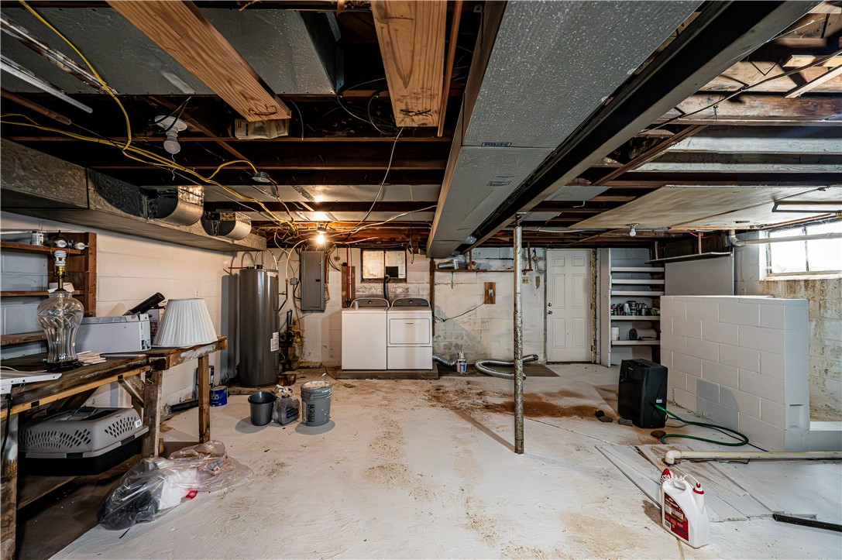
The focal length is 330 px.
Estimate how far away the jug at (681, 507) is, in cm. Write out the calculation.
Opposite edges: (686, 475), (692, 547)
True span ≈ 40.4 cm
Span in pixels = √((692 − 686)² + (547 − 475)²) = 72 px
Depth = focal length × true span ÷ span in pixels = 330 × 40.4 ÷ 72 = 185.2 cm
